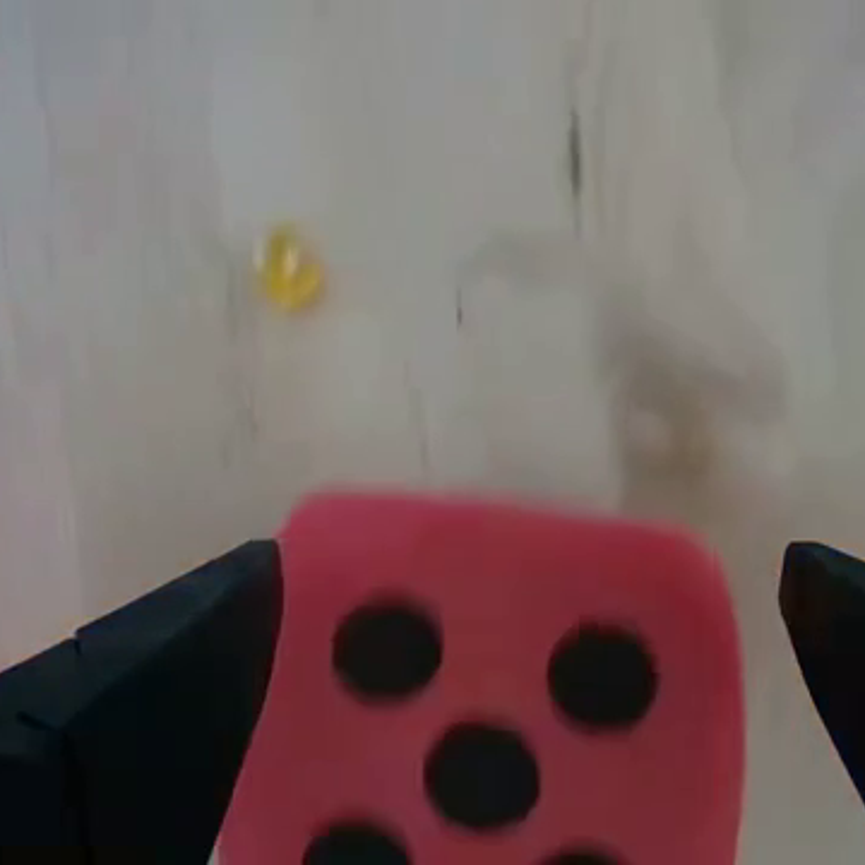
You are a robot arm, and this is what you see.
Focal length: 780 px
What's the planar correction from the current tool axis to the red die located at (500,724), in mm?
Right 3 mm and down 85 mm.
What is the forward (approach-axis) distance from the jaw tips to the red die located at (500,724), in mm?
~70 mm.
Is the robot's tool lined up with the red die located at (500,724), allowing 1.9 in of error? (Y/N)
N.
